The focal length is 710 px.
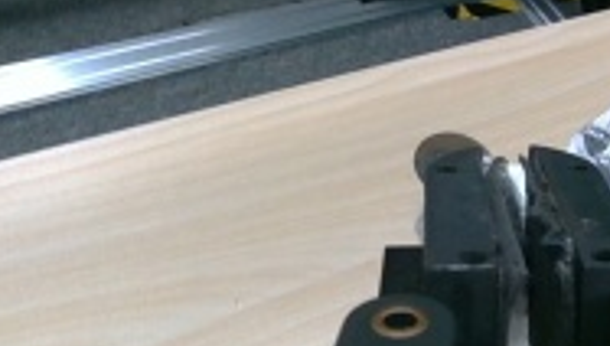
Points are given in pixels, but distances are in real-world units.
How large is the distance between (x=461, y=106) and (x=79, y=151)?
0.21 m

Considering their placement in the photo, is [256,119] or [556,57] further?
[556,57]

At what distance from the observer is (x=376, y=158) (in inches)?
15.71

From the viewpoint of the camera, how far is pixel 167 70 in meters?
1.26

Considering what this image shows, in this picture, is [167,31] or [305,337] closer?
[305,337]

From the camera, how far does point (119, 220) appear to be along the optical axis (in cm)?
36.4

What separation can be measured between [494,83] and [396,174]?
0.338ft

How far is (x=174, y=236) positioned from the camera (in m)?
0.36

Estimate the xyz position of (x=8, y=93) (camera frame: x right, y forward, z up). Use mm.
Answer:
(-438, 1180, 123)

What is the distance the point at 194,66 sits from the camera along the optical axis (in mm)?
1270

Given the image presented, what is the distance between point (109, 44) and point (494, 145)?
0.97 meters

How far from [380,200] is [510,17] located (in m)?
1.16

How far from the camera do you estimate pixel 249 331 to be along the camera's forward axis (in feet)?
1.10

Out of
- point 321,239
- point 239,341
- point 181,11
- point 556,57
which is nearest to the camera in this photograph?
point 239,341

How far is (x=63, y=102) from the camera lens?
3.959 feet

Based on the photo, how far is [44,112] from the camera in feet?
3.92

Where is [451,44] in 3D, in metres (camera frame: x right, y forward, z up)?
(0.290, 1.368, 0.255)

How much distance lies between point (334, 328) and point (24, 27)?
1.08m

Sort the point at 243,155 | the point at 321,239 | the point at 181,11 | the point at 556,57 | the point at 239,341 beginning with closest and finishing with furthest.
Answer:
the point at 239,341, the point at 321,239, the point at 243,155, the point at 556,57, the point at 181,11

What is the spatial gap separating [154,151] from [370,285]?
0.434ft

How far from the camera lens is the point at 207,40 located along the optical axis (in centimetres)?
127.8

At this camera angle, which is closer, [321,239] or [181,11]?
[321,239]

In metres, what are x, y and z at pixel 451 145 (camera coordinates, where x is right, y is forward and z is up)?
(0.087, 0.410, 0.016)
